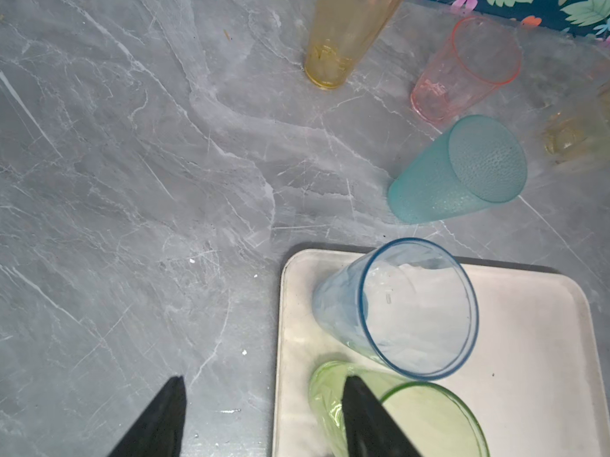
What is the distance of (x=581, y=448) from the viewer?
1.221ft

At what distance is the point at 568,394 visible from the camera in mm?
384

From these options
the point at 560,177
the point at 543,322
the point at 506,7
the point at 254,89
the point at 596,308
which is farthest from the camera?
the point at 506,7

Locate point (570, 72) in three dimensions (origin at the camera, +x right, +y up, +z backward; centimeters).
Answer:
(41.3, 23.0, -52.2)

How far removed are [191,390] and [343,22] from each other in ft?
1.222

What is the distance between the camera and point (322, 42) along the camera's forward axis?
1.089ft

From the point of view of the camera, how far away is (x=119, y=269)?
280 millimetres

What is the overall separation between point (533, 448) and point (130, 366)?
43.7 centimetres

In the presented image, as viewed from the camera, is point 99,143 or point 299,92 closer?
point 99,143

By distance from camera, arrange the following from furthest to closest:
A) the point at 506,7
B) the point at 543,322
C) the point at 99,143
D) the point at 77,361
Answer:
the point at 506,7 > the point at 543,322 > the point at 99,143 > the point at 77,361

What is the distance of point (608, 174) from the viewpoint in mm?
490

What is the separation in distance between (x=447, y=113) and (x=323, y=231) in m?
0.220

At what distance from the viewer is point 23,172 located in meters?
0.273

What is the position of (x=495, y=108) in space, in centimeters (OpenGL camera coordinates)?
(27.1, 16.3, -46.5)

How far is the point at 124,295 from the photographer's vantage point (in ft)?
0.906

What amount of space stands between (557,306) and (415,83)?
1.059 feet

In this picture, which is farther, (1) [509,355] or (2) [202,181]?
(1) [509,355]

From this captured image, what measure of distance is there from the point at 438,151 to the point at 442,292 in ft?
0.407

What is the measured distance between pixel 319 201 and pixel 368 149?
0.097m

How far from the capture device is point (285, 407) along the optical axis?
29.5 centimetres

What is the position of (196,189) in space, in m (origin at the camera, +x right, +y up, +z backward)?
(-0.125, 0.041, -0.320)

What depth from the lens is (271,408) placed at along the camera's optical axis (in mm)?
293

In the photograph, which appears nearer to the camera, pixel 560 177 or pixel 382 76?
pixel 382 76
